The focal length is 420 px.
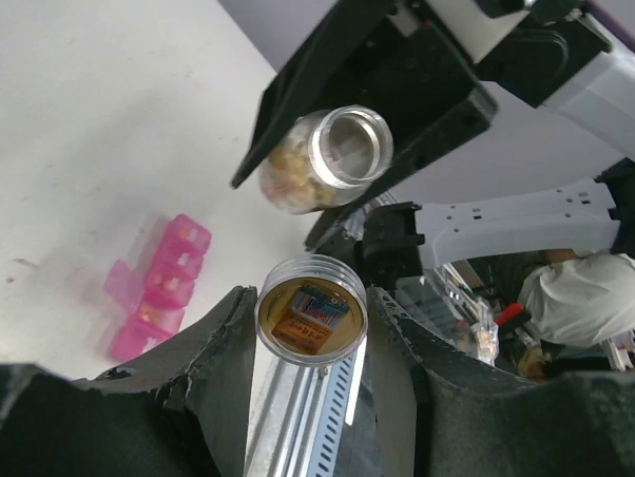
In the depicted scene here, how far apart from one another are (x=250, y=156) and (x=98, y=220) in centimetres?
19.7

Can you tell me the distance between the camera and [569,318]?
5.219 feet

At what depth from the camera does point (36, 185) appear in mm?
317

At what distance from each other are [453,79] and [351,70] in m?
0.057

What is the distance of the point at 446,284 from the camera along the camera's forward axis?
2.880ft

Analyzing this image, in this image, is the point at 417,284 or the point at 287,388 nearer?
the point at 287,388

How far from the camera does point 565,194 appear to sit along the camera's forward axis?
1.426ft

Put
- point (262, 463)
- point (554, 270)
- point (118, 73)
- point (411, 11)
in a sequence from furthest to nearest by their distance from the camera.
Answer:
point (554, 270), point (118, 73), point (411, 11), point (262, 463)

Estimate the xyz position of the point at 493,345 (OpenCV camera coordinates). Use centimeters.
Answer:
(37.0, 22.6, 86.9)

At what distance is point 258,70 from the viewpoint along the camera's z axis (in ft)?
2.049

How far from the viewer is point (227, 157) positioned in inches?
19.58

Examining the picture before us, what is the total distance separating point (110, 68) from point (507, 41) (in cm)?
36.6

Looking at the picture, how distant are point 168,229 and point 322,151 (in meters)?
0.241

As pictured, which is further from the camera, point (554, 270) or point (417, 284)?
point (554, 270)

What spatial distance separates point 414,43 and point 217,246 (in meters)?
0.292

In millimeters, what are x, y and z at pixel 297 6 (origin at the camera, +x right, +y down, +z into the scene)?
(-30, -357, 640)

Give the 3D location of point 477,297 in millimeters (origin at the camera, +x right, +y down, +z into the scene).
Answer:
(381, 140, 985)

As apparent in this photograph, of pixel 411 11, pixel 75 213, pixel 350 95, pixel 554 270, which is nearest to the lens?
pixel 411 11

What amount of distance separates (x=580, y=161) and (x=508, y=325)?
435mm

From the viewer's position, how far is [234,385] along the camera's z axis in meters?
0.062

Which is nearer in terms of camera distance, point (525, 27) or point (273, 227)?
point (525, 27)

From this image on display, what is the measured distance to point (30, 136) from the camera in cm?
32.7

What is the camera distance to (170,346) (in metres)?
0.090
